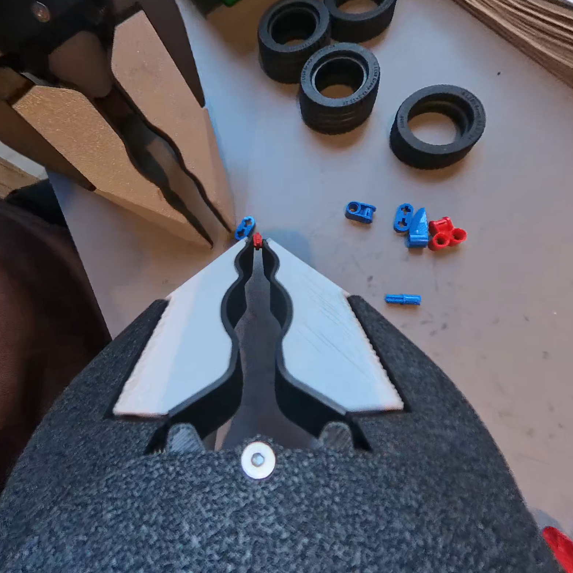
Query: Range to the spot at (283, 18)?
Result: ~172mm
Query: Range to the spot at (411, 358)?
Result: ~81mm
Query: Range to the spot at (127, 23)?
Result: ~106mm
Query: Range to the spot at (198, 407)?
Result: ~65mm
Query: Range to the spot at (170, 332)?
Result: ~81mm
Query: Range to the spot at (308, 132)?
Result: ~177mm
